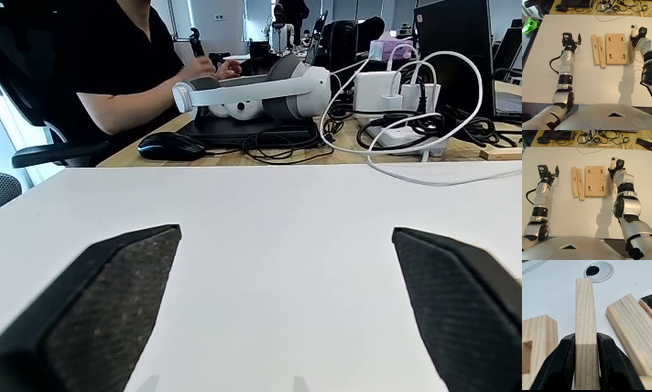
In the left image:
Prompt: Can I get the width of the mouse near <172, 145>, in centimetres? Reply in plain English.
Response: The mouse near <172, 145> has a width of 5.0 centimetres.

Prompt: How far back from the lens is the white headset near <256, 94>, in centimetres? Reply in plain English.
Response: The white headset near <256, 94> appears at a camera distance of 50.5 centimetres.

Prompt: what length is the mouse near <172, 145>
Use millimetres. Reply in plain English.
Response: In real life, the mouse near <172, 145> is about 117 millimetres long.

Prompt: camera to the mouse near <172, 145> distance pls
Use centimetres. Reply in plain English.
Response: The camera is separated from the mouse near <172, 145> by 46.7 centimetres.

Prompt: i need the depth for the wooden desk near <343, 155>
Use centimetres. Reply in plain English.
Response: The wooden desk near <343, 155> has a depth from the camera of 46.3 centimetres.

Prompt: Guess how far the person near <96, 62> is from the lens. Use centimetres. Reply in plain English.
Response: The depth of the person near <96, 62> is 74.2 centimetres.

